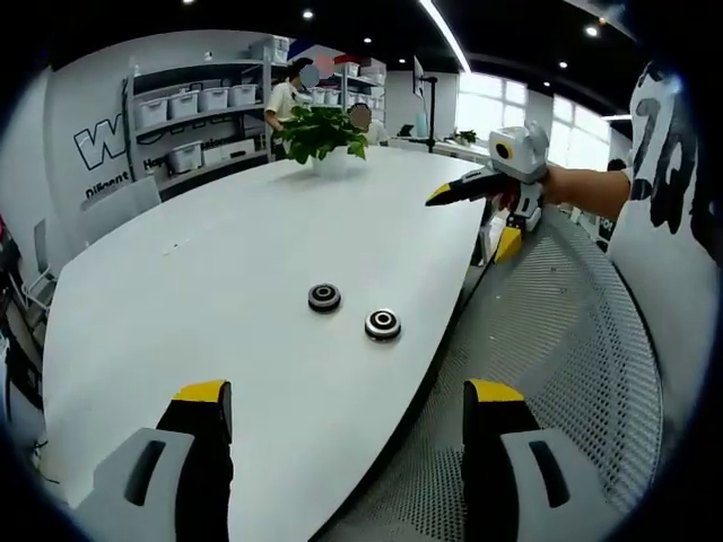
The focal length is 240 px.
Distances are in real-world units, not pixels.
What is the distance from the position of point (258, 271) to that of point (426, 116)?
2137mm

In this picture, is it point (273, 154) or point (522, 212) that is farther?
point (273, 154)

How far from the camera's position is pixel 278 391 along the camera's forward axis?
21.9 centimetres

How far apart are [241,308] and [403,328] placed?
226 mm

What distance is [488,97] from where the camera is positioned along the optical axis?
3.46 m

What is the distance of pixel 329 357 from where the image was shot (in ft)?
0.84

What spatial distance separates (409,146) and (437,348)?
1949 mm

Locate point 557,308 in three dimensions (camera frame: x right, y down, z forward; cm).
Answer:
(18.7, 3.1, 16.3)

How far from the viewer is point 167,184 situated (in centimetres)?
153.1

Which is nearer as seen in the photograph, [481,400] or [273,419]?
[481,400]

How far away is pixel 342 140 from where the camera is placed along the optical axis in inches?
30.92

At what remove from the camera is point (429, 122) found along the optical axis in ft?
5.80

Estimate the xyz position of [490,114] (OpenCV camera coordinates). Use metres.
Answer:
(2.848, -3.421, 3.646)

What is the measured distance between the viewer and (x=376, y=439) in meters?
0.18

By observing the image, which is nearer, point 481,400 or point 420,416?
point 481,400

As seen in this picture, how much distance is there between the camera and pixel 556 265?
18.8cm

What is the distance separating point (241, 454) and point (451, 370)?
0.25 meters
